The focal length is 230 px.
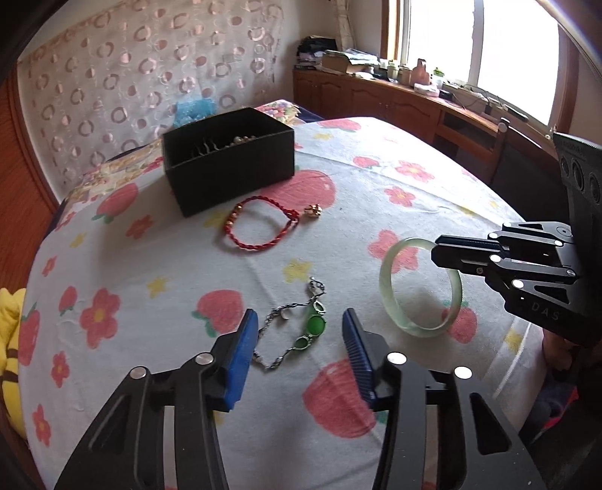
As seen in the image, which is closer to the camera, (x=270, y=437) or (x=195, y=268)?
(x=270, y=437)

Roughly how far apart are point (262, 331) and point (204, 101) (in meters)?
2.10

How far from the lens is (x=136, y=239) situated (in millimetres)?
191

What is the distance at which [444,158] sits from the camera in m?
0.30

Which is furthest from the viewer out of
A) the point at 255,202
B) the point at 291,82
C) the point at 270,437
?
the point at 291,82

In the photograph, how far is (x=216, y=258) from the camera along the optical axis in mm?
176

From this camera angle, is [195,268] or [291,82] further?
[291,82]

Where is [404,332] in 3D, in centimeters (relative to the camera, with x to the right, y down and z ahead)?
(6.8, 5.0, 13.6)

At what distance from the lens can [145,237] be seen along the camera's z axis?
192 millimetres

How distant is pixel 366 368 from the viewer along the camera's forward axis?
7.4 cm

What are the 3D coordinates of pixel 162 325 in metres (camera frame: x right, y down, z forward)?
(-0.098, 0.049, 0.138)

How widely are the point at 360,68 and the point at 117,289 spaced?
189.1 cm

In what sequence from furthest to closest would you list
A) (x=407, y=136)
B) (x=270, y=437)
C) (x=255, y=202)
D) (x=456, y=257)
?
(x=407, y=136)
(x=255, y=202)
(x=456, y=257)
(x=270, y=437)

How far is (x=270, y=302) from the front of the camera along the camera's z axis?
15.2cm

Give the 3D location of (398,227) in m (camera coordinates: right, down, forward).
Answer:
(0.089, -0.027, 0.197)

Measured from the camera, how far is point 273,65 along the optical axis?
1559 millimetres

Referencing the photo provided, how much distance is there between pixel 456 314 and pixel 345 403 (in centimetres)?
9.6

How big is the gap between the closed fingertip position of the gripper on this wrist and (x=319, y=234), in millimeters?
81

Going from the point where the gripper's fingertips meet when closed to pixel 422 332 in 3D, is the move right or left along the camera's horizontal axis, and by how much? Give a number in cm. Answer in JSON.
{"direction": "right", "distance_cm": 8.0}

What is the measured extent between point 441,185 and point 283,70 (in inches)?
86.21

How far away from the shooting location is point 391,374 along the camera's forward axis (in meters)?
0.07

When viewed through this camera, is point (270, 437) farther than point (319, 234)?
No

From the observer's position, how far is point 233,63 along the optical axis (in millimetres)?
1393

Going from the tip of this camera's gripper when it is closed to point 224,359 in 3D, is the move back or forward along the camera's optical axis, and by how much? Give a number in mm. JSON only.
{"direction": "back", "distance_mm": 54}

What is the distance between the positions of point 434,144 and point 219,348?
1436 millimetres

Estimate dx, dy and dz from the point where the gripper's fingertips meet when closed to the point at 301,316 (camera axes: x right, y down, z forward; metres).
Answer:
(0.001, 0.004, 0.015)

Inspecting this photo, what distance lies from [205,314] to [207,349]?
0.03m
